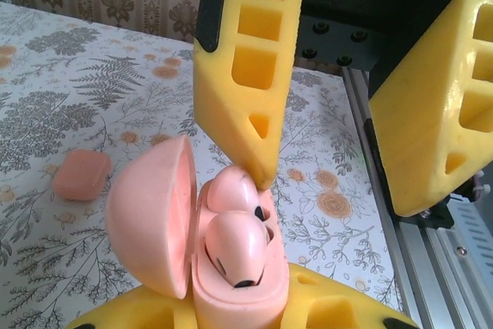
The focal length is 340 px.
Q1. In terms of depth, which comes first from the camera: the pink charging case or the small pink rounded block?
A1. The pink charging case.

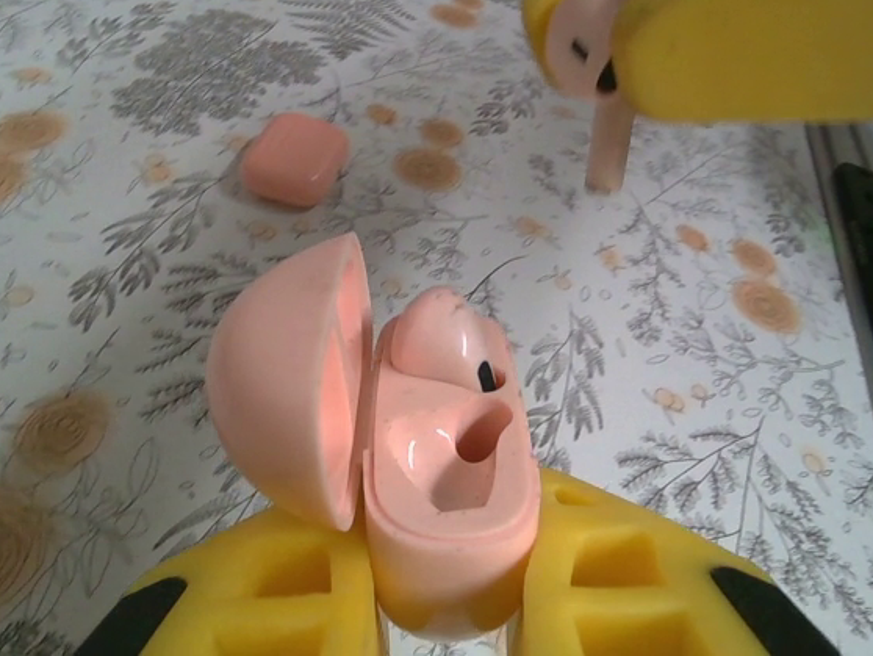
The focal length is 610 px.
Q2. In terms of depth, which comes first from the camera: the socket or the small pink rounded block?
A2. The socket.

